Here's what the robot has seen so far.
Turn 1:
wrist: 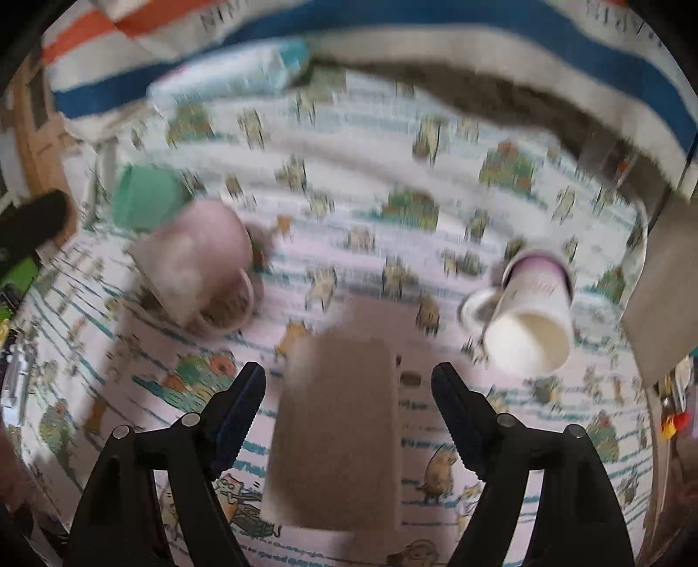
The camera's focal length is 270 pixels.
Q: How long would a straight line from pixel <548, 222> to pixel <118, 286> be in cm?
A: 54.1 centimeters
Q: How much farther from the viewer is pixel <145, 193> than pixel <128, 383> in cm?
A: 8.2 centimeters
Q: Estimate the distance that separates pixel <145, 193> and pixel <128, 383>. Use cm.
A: 23.0 centimeters
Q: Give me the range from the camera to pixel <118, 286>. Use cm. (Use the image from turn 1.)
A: 22.7 centimeters
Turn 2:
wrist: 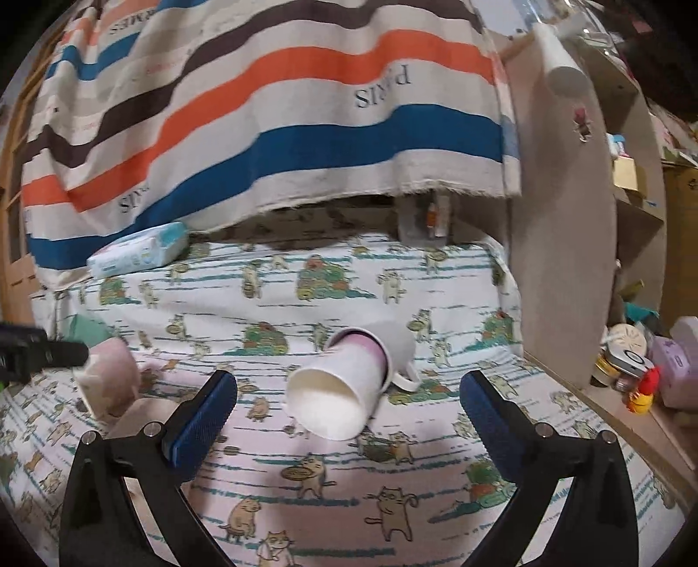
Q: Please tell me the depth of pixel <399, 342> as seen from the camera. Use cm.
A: 31.7 centimeters
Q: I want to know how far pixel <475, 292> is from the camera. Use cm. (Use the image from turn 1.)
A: 27.0 centimeters
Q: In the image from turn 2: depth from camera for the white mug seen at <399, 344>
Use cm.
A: 31.2 centimeters
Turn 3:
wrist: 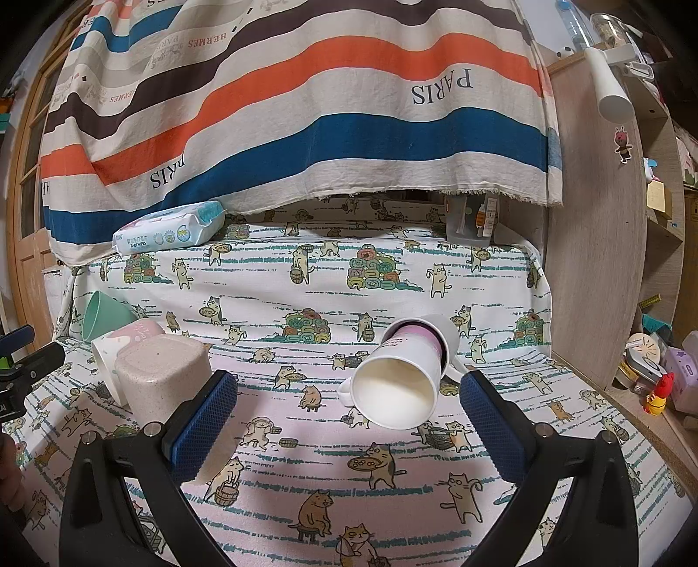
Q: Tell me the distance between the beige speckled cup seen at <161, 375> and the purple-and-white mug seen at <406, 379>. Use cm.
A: 22.0 centimeters
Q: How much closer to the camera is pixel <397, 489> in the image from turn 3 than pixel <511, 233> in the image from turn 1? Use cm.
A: 14.2 centimeters
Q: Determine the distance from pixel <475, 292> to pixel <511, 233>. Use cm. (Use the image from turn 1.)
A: 11.4 centimeters
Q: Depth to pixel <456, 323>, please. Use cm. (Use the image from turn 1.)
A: 24.1 centimeters
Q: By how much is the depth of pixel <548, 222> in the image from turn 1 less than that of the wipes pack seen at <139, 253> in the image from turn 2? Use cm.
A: 6.6 centimeters
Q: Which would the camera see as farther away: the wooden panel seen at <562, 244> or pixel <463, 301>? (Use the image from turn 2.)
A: Pixel <463, 301>
